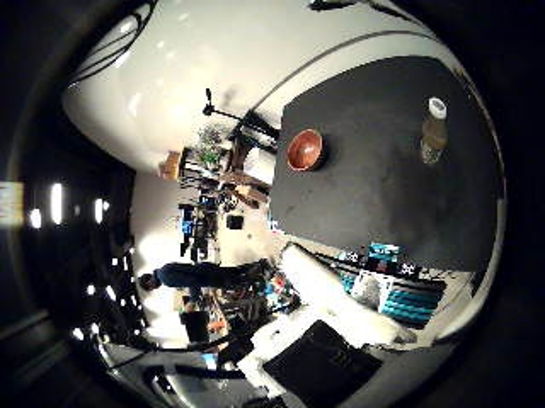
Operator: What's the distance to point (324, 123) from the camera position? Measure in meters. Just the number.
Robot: 0.562
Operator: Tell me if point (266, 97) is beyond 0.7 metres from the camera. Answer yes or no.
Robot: yes
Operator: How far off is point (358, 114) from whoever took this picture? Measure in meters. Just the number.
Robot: 0.420
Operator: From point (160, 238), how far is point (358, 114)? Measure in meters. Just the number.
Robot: 6.587
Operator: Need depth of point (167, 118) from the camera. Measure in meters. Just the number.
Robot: 1.035
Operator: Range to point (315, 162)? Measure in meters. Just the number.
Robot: 0.469
